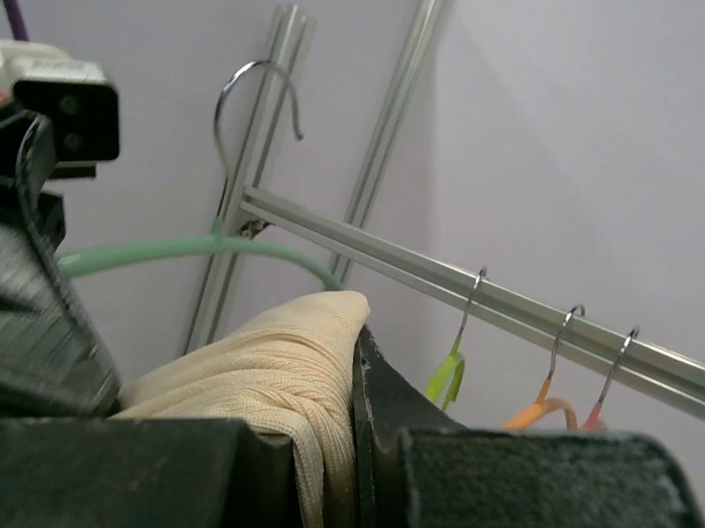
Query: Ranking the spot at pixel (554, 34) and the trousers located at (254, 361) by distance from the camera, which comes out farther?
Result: the spot at pixel (554, 34)
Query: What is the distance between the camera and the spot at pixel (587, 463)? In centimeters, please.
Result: approximately 3.3 cm
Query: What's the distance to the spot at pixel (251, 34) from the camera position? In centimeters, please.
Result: approximately 56.4 cm
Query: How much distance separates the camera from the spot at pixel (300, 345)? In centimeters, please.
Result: approximately 10.4 cm
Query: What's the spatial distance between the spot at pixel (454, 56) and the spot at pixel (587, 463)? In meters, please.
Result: approximately 0.828 m
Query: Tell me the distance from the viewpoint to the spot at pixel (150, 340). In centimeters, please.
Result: approximately 60.0 cm
